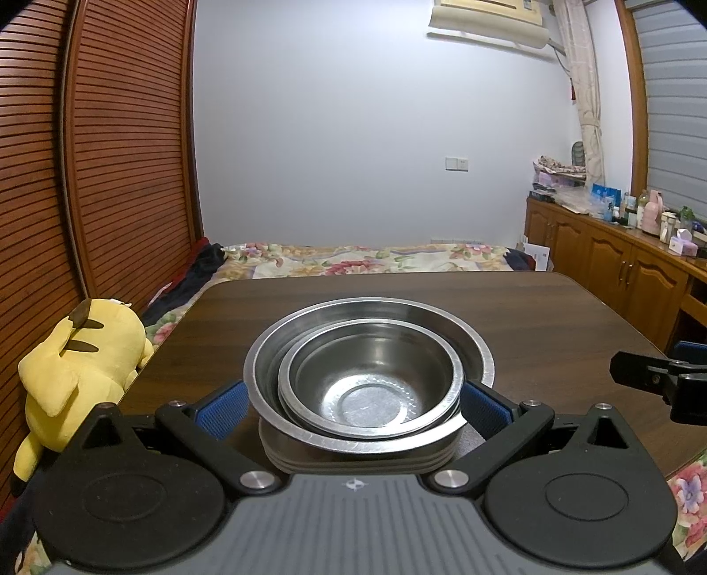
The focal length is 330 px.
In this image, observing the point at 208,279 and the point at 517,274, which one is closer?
the point at 517,274

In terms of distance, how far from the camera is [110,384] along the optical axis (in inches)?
19.88

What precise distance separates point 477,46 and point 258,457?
8.278 ft

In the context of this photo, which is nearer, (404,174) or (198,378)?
(198,378)

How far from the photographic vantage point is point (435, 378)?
0.236 metres

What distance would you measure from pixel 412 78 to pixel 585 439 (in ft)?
7.515

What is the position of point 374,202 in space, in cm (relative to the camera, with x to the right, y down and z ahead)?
(11.4, -69.4, 211.9)

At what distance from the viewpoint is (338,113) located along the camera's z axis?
73.08 inches

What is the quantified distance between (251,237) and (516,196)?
75.88 inches

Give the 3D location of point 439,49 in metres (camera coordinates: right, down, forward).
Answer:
(0.545, -1.717, 1.645)

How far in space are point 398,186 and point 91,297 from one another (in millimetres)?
1892

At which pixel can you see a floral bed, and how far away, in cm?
(353,260), 142.1 cm

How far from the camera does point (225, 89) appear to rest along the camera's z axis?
5.693 ft

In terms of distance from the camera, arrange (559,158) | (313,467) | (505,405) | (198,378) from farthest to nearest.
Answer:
(559,158) > (198,378) > (313,467) > (505,405)

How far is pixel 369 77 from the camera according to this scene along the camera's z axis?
1751 millimetres

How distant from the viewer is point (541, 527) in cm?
4.1

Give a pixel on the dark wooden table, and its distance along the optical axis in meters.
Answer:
(552,319), 0.396 meters

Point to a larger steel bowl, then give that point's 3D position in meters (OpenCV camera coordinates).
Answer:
(473, 349), at (0.083, 0.030, 0.224)

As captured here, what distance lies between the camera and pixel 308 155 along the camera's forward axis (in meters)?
1.973

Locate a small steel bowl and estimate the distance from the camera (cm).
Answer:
[372,379], 25.9 cm

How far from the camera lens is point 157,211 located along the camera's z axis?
0.957 m

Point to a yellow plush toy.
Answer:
(75, 368)
